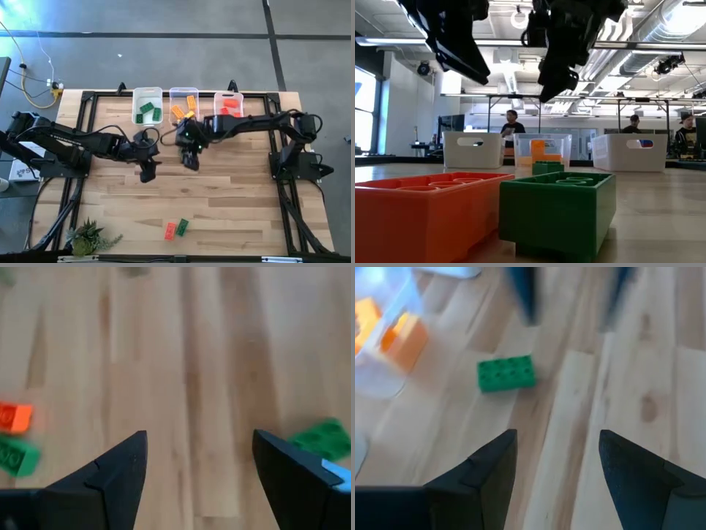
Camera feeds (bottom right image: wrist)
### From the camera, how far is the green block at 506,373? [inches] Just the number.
10.7

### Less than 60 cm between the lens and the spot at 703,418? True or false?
True

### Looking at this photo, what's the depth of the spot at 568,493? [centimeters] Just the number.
23.7

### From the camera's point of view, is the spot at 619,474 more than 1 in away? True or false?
True

